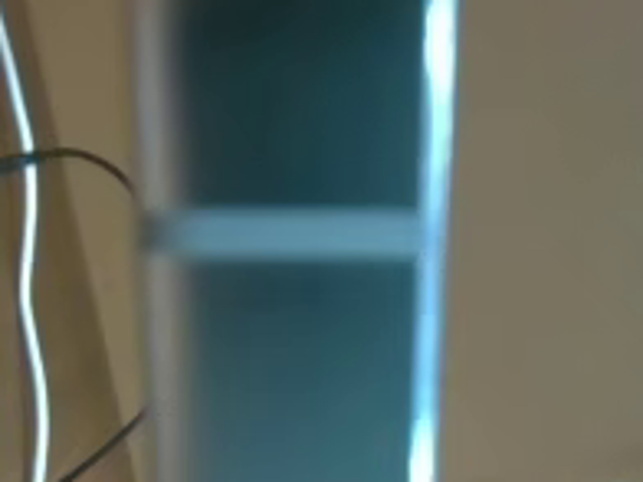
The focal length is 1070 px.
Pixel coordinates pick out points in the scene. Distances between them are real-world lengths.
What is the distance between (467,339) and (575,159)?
6.69 inches

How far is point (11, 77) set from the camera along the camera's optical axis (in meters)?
0.80

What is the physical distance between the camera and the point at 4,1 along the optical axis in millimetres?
822

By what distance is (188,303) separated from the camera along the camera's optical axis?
4.8 centimetres

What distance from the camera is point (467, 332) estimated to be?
2.916 ft

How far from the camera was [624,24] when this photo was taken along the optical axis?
2.839 feet

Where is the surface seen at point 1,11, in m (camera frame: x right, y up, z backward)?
(-0.235, 0.166, -0.809)

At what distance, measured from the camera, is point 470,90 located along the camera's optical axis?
86.6cm

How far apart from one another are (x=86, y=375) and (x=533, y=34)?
44.6 centimetres

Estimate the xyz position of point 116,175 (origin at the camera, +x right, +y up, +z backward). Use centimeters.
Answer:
(-16.9, 5.2, -89.1)

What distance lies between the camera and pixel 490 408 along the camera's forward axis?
0.90 metres

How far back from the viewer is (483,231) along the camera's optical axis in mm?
879

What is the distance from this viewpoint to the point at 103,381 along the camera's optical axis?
0.89 metres

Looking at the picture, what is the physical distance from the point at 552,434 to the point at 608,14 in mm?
345

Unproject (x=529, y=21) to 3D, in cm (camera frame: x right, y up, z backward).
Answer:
(16.3, 16.9, -86.3)
